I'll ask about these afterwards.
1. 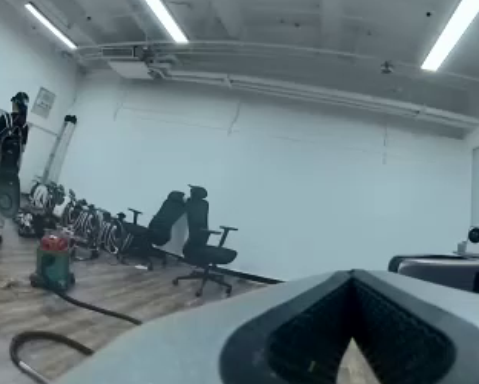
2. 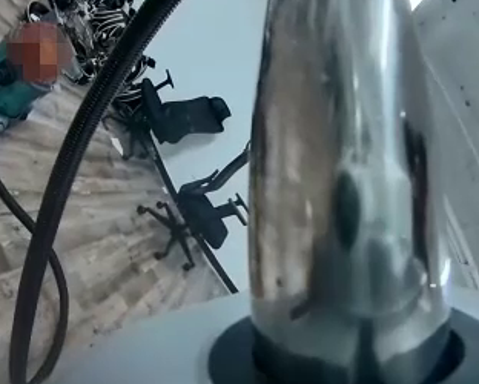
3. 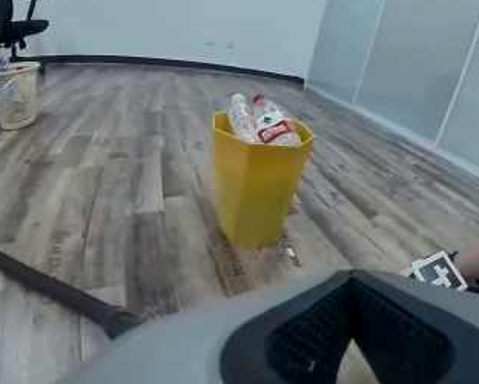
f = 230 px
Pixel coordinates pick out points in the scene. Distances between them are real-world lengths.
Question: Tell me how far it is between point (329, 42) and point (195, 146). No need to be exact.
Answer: 9 feet

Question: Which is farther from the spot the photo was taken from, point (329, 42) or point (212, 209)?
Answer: point (329, 42)

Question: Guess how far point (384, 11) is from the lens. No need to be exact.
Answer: 5 feet

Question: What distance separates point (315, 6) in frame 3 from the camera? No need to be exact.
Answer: 8 feet

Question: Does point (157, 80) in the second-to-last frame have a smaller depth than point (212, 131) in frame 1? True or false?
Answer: true

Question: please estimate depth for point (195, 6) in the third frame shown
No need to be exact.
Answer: 8 feet

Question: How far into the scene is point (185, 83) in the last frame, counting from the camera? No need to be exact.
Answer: 7 feet

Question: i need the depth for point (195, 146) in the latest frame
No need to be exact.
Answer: 3 feet

